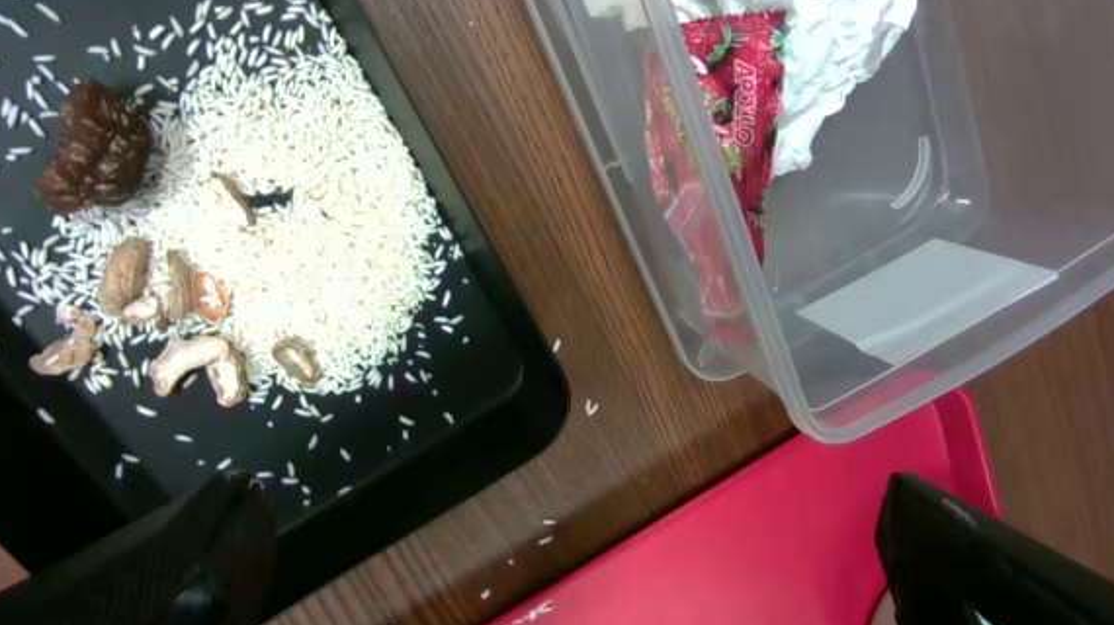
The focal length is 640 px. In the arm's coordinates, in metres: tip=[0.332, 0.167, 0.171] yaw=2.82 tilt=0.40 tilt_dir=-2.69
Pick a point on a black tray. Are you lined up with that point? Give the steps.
Black tray: pixel (499, 385)
Where the gripper would land: (450, 286)
Offset right in the image: about 0.021 m
Offset up in the image: about -0.046 m
Image right, in the arm's axes = (cos(yaw), sin(yaw)) = (cos(2.82), sin(2.82)) = (-0.949, 0.316)
Image up, in the arm's axes = (-sin(yaw), cos(yaw)) = (-0.316, -0.949)
Move = offset right * image right + offset up * image up = 0.021 * (-0.949, 0.316) + (-0.046) * (-0.316, -0.949) = (-0.005, 0.050) m
New position = tip + move = (0.332, 0.167) + (-0.005, 0.050) = (0.327, 0.217) m
Distance to move = sqrt((-0.005)^2 + 0.050^2) = 0.050 m
Lined up (within 0.02 m)? 0.050 >= 0.02, so no
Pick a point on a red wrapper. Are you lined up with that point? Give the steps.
Red wrapper: pixel (733, 41)
Where the gripper would land: (450, 286)
Offset right in the image: about 0.111 m
Offset up in the image: about 0.100 m
Image right, in the arm's axes = (cos(yaw), sin(yaw)) = (cos(2.82), sin(2.82)) = (-0.949, 0.316)
Image up, in the arm's axes = (-sin(yaw), cos(yaw)) = (-0.316, -0.949)
Move = offset right * image right + offset up * image up = 0.111 * (-0.949, 0.316) + 0.100 * (-0.316, -0.949) = (-0.137, -0.060) m
New position = tip + move = (0.332, 0.167) + (-0.137, -0.060) = (0.195, 0.107) m
Distance to move = sqrt((-0.137)^2 + (-0.060)^2) = 0.150 m
Lined up (within 0.02 m)? 0.150 >= 0.02, so no
